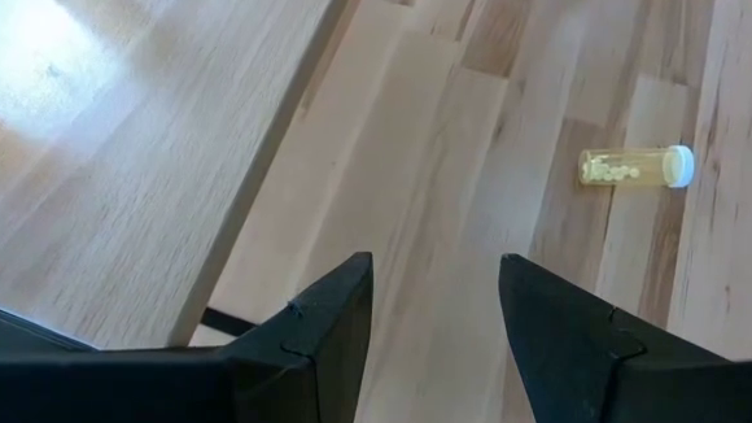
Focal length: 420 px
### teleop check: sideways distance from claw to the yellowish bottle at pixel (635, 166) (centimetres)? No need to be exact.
Right 14 centimetres.

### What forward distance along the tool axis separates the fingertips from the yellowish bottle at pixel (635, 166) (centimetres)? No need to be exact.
18 centimetres.

